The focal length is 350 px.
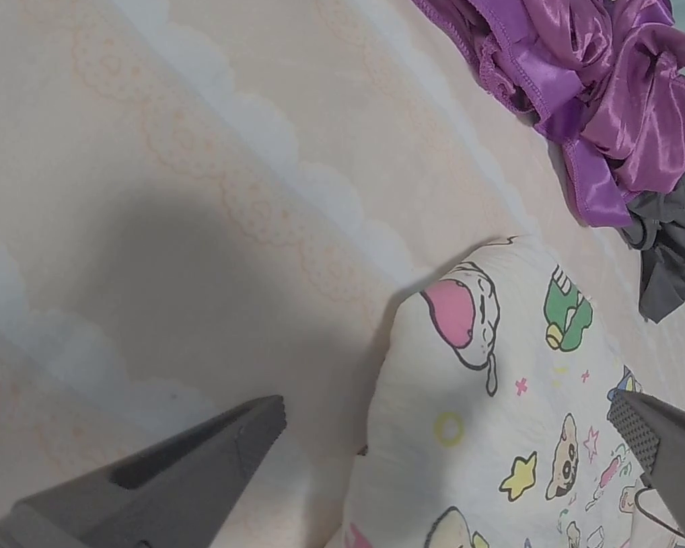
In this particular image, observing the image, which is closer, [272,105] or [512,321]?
[272,105]

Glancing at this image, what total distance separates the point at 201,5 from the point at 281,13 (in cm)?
2.7

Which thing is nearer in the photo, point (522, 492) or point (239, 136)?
point (239, 136)

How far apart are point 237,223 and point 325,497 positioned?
0.291 feet

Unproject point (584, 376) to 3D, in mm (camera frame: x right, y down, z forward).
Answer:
(128, 62, 159)

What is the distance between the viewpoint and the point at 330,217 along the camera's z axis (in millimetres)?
112

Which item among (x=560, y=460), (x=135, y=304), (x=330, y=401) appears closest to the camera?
(x=135, y=304)

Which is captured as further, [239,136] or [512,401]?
[512,401]

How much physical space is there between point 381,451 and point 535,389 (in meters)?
0.08

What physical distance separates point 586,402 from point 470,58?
0.20m

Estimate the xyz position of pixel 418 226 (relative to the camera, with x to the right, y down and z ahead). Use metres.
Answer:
(0.029, -0.018, 0.132)

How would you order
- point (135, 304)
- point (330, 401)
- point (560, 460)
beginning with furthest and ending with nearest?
1. point (560, 460)
2. point (330, 401)
3. point (135, 304)

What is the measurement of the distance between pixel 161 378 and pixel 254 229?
0.149 feet

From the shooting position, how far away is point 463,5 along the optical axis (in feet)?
0.43

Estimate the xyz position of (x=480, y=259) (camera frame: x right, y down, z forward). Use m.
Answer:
(0.055, -0.005, 0.133)

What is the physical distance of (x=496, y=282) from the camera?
12.6 centimetres

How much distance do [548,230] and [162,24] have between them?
21.5 cm

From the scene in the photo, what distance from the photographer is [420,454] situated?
0.10 m

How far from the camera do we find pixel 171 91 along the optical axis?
0.09m

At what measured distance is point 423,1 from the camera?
13.1 cm

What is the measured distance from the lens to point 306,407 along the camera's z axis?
10.7cm

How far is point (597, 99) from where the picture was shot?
0.528 ft

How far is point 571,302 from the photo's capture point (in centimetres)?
14.8
